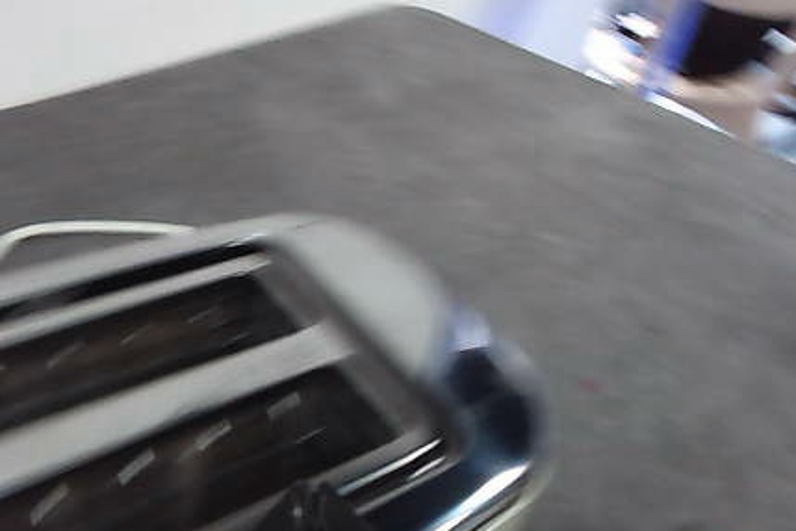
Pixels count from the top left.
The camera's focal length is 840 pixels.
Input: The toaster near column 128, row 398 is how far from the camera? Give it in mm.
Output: 243
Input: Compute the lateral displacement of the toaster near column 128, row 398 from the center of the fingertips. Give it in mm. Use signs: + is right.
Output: -52
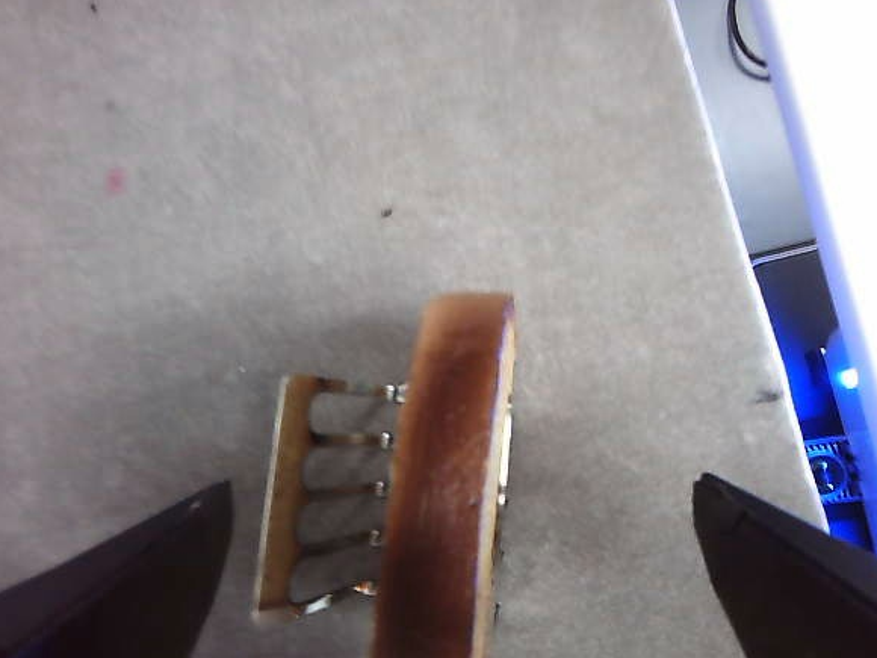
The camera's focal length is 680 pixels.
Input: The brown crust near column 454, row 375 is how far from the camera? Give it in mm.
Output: 132
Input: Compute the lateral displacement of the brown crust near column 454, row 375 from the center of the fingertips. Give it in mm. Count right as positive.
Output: -2
